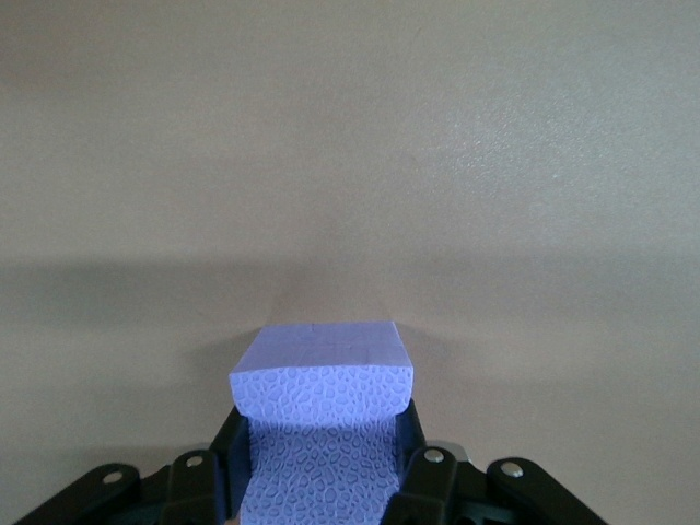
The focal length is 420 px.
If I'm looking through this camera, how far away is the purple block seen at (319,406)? 13.5 cm
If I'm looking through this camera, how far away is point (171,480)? 10.5 cm
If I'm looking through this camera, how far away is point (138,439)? 20.2 cm
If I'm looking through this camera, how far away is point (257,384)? 13.5 cm
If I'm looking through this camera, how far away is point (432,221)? 19.1 cm
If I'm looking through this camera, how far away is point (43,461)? 20.3 cm
